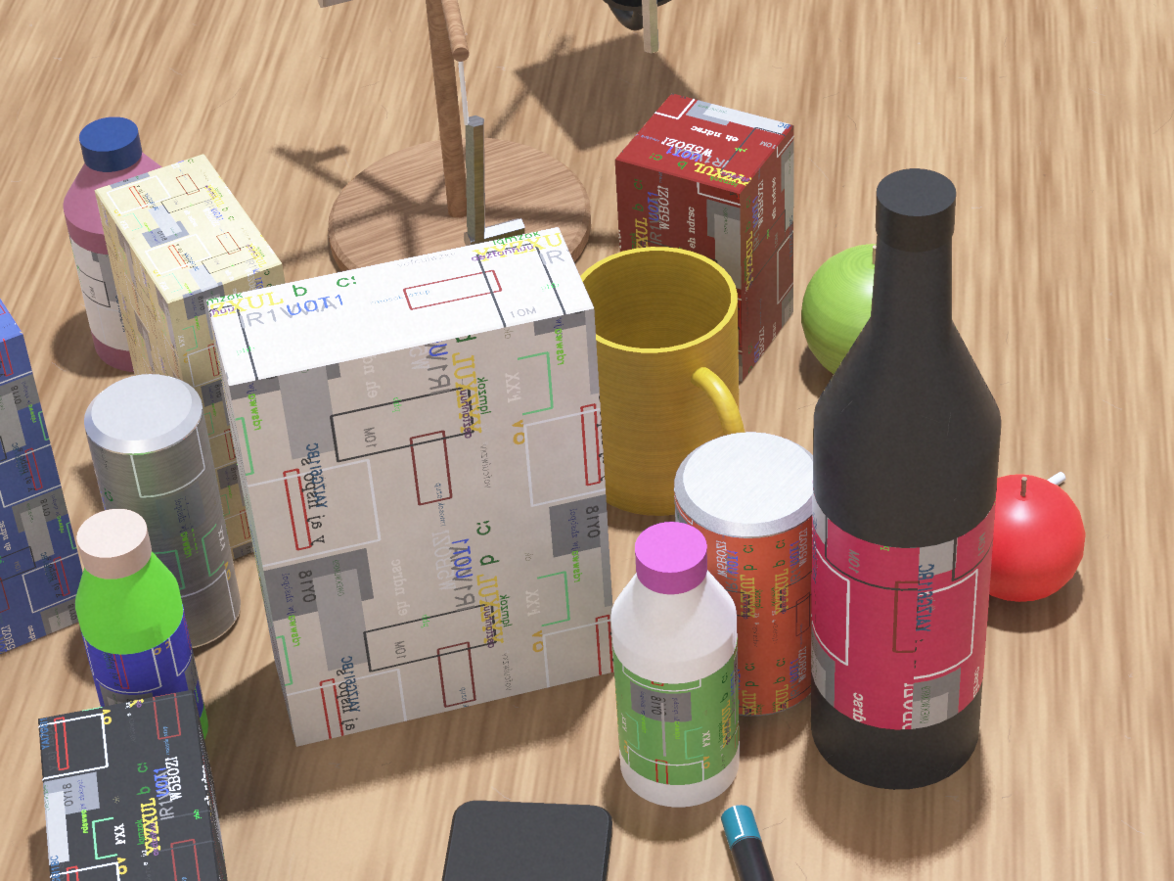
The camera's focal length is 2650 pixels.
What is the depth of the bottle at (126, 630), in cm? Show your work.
Actual span ≈ 4.5 cm
Edges: (83, 640), (185, 617)
Span in the image = sqrt((185 - 83)^2 + (640 - 617)^2) = 105 px
Distance = focal length * actual span / span in the image = 2650 * 4.5 / 105 = 113.6 cm
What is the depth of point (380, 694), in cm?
120.4
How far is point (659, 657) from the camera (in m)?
1.112
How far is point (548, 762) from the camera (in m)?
1.198
